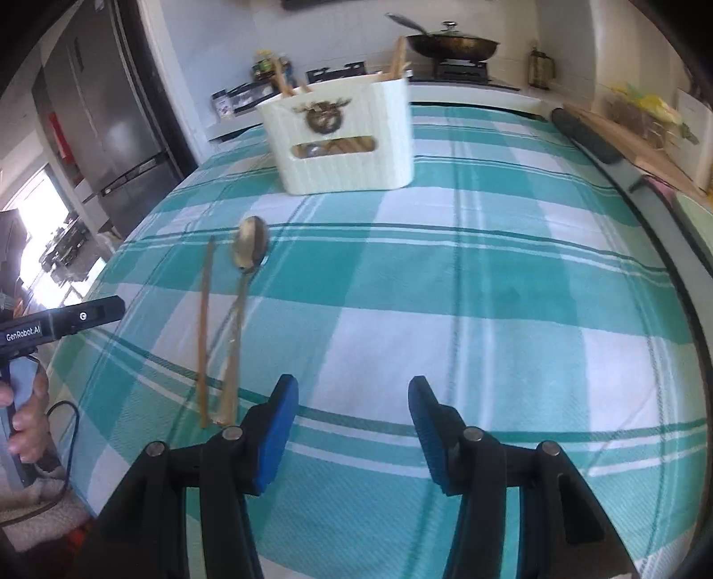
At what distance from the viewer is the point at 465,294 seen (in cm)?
18.4

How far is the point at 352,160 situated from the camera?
0.862 ft

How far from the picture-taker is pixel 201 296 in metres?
0.235

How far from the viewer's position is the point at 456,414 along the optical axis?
0.282 feet

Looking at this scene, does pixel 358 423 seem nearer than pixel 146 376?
Yes

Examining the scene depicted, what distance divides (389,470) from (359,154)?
279 mm

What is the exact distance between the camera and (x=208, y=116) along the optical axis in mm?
680

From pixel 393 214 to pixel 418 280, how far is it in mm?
92

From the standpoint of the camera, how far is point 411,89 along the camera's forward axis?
0.514 m

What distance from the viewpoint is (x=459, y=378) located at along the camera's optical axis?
149 mm

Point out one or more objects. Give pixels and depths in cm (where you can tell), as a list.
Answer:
- holder (343, 138): 24.1 cm
- chopstick (202, 329): 20.8 cm
- wooden cutting board (629, 137)
- dark fridge (106, 124)

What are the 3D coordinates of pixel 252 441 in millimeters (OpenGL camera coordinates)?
(-30, -41, -73)

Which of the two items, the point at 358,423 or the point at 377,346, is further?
the point at 377,346

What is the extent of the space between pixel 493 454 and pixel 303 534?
0.367 ft

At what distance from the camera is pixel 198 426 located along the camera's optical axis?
0.155 m

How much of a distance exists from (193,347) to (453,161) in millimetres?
372

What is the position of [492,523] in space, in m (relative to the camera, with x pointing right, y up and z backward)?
(0.031, -0.048, -0.041)

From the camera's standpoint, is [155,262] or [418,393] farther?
[155,262]
